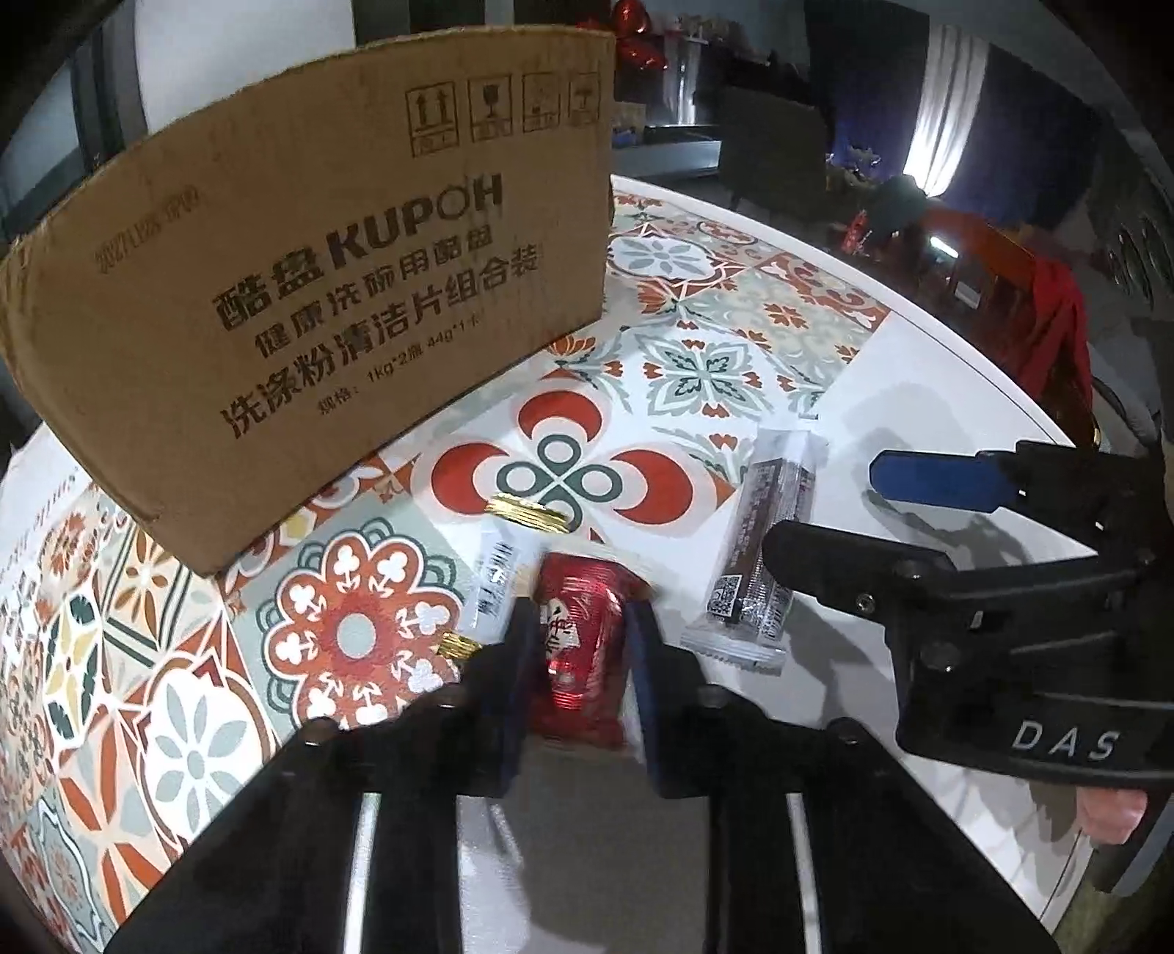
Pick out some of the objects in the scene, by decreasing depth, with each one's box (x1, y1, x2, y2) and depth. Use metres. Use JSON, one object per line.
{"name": "dark office chair", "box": [718, 87, 841, 227], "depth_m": 1.003}
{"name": "brown snack bar", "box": [682, 430, 818, 672], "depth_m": 0.123}

